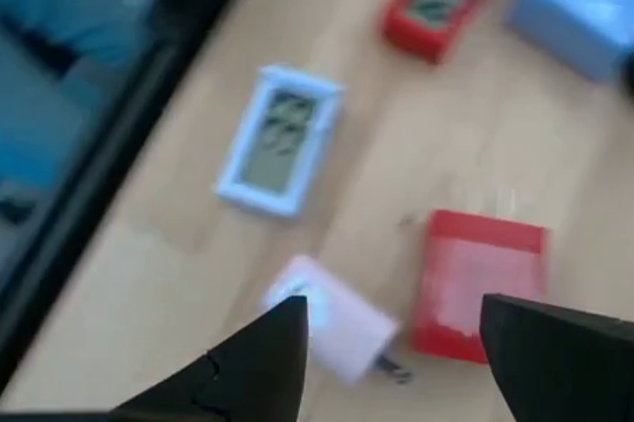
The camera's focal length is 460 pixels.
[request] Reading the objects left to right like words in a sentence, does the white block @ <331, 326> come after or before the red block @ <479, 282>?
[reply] before
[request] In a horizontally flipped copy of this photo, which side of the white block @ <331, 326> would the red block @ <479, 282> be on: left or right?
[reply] left
